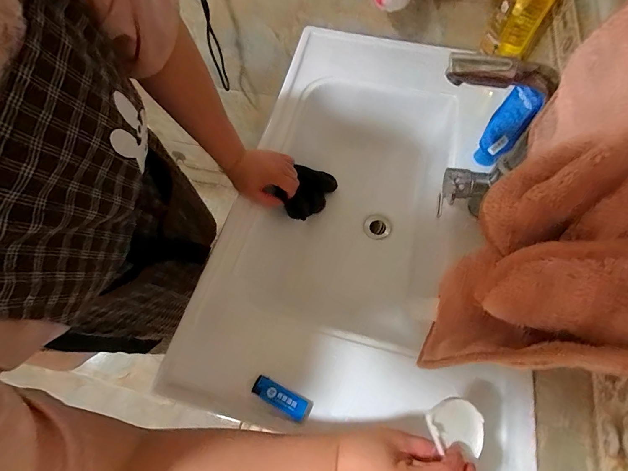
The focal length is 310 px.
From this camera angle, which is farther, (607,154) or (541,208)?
(541,208)

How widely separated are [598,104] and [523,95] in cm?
27.9

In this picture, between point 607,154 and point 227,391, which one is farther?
point 227,391

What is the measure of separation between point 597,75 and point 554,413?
0.343 m

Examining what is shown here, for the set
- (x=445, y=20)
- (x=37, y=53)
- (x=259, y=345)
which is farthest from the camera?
(x=445, y=20)

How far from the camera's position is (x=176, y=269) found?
482mm

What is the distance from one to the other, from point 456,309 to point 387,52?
61.2cm

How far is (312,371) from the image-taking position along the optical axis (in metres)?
0.421

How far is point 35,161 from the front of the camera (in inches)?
7.78

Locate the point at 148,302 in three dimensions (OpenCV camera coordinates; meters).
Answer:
(-0.266, 0.107, 0.498)

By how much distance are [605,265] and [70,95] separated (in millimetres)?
340

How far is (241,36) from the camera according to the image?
809mm

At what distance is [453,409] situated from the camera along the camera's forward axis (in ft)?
1.007

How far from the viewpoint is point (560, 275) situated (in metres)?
0.185

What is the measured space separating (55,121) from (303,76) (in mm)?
598

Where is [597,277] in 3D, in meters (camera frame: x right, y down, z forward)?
(0.153, 0.023, 0.168)

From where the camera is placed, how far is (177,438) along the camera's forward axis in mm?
298

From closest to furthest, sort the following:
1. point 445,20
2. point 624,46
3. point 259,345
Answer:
point 624,46 < point 259,345 < point 445,20

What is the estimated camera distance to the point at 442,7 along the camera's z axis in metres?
0.644

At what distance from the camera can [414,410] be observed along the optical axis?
15.47 inches

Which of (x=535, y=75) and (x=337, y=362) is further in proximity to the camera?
(x=337, y=362)

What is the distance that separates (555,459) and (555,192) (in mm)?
319

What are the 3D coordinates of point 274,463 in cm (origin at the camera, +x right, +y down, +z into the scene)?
(-3.7, 21.5, 29.3)
